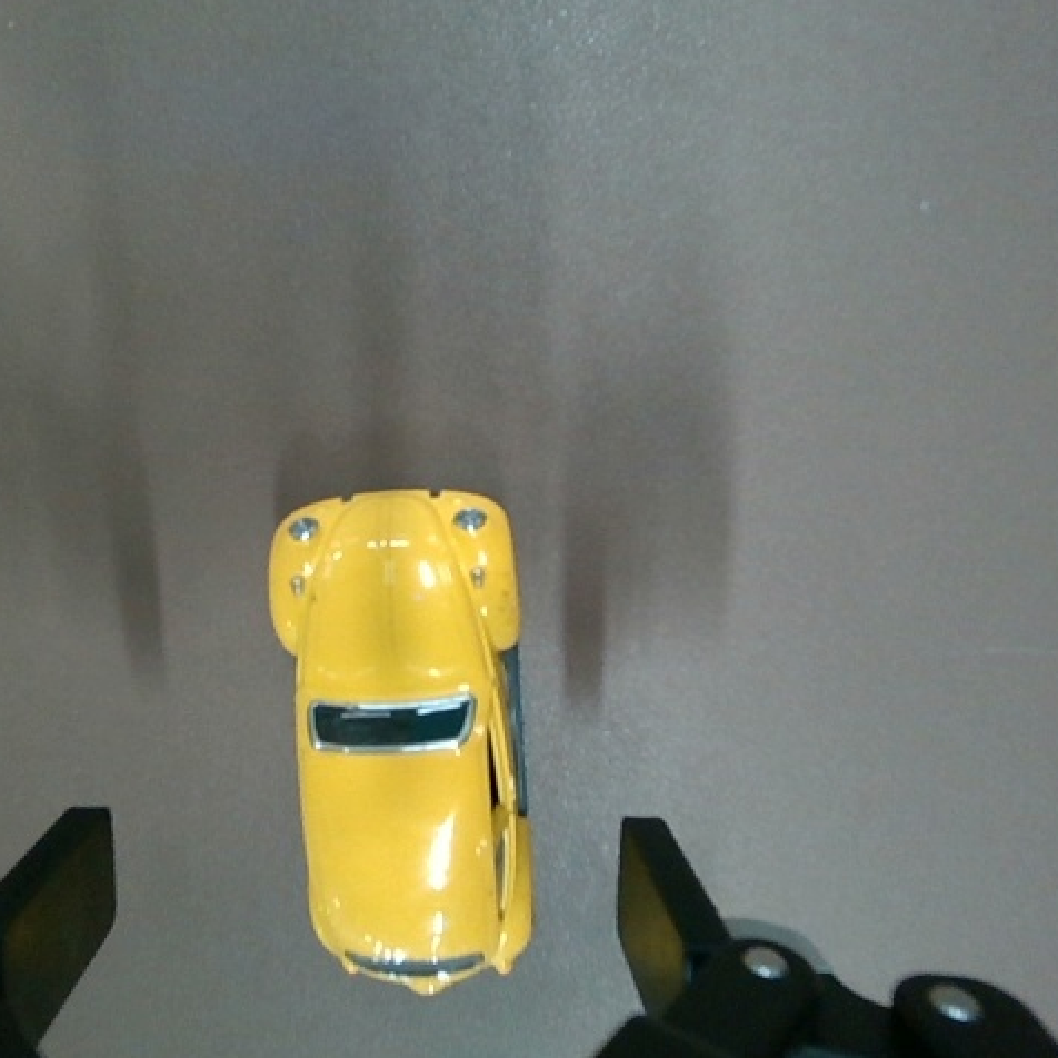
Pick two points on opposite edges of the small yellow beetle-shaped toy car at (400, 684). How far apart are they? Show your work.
Actual size ≈ 9.4 cm
Opposite edges: (387, 494), (422, 991)
Apparent size = √((422 - 387)² + (991 - 494)²) = 498 px
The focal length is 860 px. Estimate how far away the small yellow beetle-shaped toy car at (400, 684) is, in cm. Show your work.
Distance from the camera = focal length · actual size / apparent size = 860 · 9.4 / 498 = 16.2 cm
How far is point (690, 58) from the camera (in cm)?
15.6
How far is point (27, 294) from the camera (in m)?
0.175
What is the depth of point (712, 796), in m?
0.186
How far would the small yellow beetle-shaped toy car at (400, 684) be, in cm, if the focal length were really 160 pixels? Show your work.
Distance from the camera = focal length · actual size / apparent size = 160 · 9.4 / 498 = 3.0 cm
